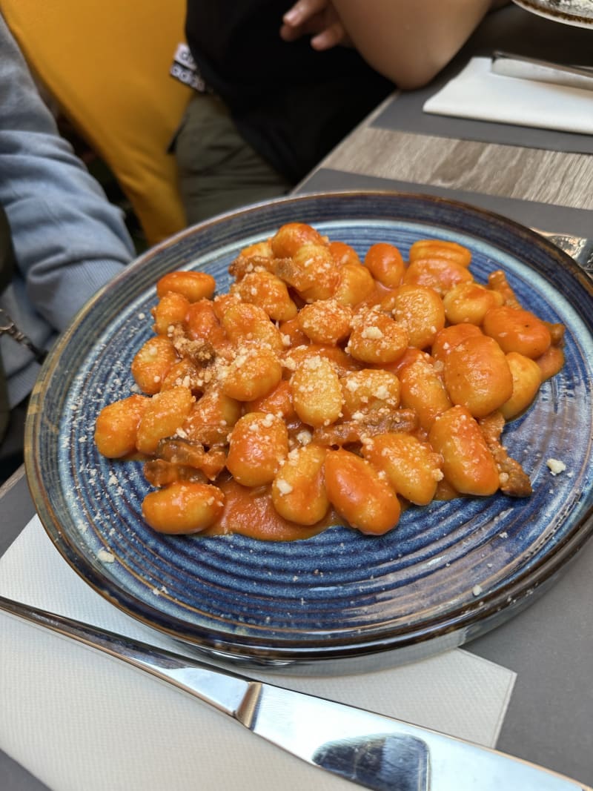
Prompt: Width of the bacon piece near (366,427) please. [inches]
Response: 0.4 inches.

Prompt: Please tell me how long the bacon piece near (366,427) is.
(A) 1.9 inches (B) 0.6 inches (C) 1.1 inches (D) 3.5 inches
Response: A

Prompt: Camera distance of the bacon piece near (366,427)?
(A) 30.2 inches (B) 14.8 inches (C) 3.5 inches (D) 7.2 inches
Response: B

